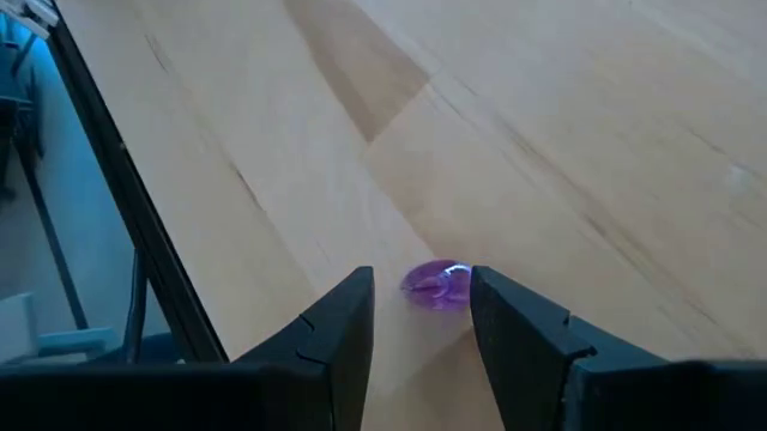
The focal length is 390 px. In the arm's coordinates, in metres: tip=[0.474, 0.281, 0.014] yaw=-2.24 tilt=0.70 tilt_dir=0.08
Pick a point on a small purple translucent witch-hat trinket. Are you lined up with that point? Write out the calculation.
Small purple translucent witch-hat trinket: at (435, 285)
Where the gripper would land if it went straight down: (443, 281)
Offset right in the image ≈ -0.003 m
Offset up in the image ≈ -0.001 m
Image right, in the arm's axes = (cos(yaw), sin(yaw)) = (cos(-2.24), sin(-2.24)) = (-0.620, -0.784)
Image up, in the arm's axes = (-sin(yaw), cos(yaw)) = (0.784, -0.620)
Move = offset right · image right + offset up · image up = -0.003 · (-0.620, -0.784) + (-0.001) · (0.784, -0.620) = (0.001, 0.003) m
Target = tip + move = (0.474, 0.281) + (0.001, 0.003) = (0.475, 0.284) m
Distance to move = √(0.001² + 0.003²) = 0.003 m
Lined up (within 0.02 m)? 0.003 < 0.02, so yes
